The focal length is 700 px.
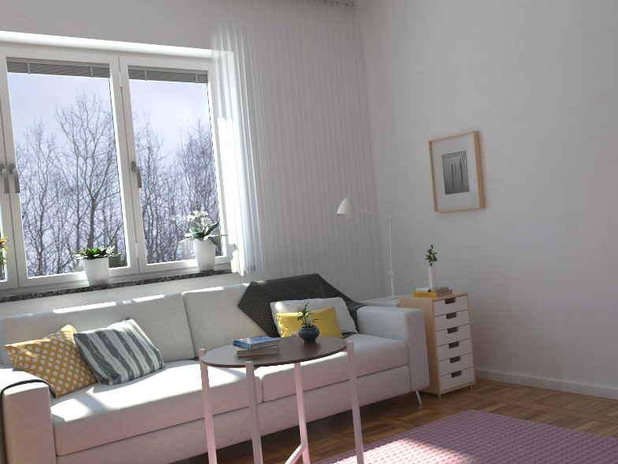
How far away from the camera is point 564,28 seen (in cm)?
418

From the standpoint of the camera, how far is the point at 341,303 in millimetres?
4651

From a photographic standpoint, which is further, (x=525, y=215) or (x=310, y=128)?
(x=310, y=128)

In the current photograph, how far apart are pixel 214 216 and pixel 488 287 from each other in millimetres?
2003

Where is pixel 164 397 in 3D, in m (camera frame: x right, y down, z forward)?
(-0.69, 0.79, 3.35)

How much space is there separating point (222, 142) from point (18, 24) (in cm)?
142

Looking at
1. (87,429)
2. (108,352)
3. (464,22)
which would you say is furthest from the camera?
(464,22)

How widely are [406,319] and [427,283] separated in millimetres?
1048

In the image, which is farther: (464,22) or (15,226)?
(464,22)

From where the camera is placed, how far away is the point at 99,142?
464cm

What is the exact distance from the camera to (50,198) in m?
4.44

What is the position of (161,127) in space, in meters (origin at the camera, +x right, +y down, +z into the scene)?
(-1.02, -0.72, 4.89)

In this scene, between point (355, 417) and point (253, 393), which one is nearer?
point (253, 393)

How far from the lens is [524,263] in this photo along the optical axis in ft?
14.9

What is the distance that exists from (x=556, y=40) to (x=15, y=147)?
3.35m

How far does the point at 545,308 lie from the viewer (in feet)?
14.6

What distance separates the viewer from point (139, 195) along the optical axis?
4739 mm

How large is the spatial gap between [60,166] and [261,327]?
163 cm

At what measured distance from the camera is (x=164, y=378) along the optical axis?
3.60 meters

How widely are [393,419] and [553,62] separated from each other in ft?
7.74

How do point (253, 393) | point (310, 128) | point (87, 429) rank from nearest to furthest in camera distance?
1. point (253, 393)
2. point (87, 429)
3. point (310, 128)

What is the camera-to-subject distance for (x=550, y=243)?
437 centimetres

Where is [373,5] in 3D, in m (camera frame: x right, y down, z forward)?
(0.51, -1.77, 5.52)
